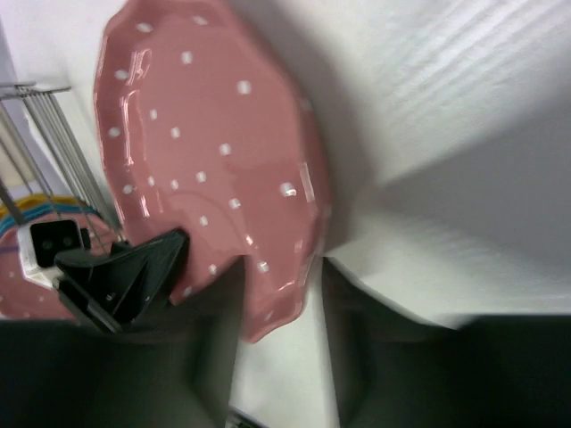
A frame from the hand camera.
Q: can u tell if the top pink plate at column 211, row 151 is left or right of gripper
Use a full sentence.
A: Measured against the claw, the top pink plate at column 211, row 151 lies left.
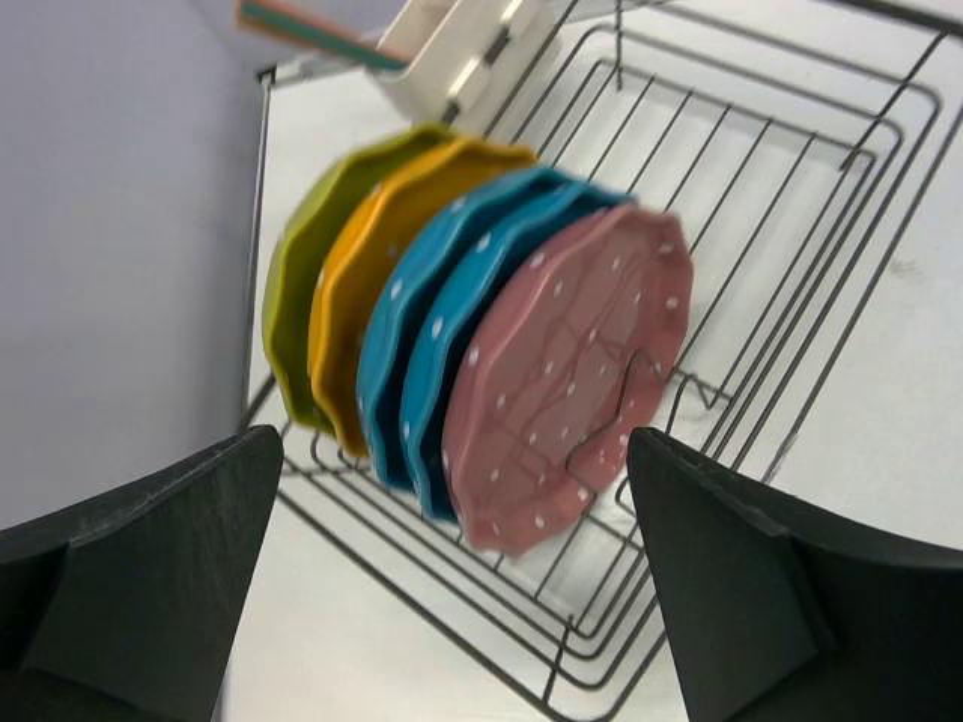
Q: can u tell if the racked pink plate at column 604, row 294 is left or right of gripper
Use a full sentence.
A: Measured against the claw, the racked pink plate at column 604, row 294 lies right.
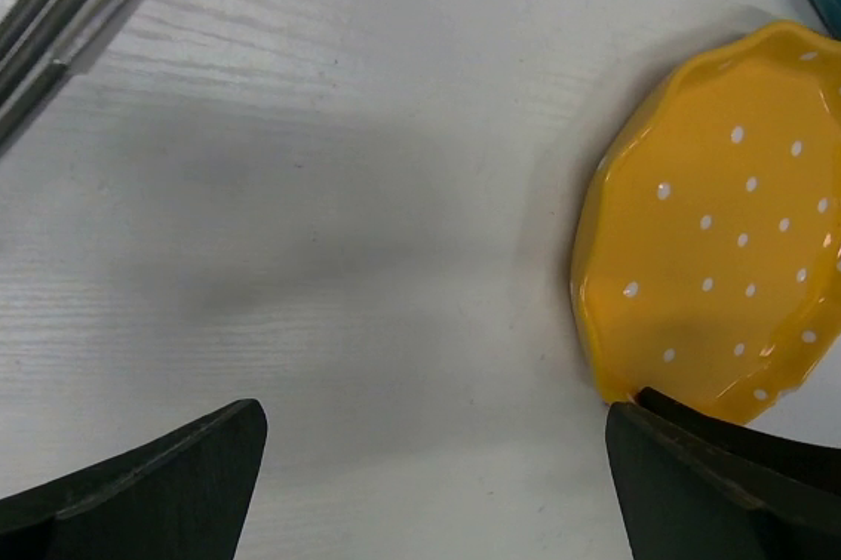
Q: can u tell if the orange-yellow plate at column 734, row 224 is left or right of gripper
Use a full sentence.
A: Measured against the claw, the orange-yellow plate at column 734, row 224 lies right.
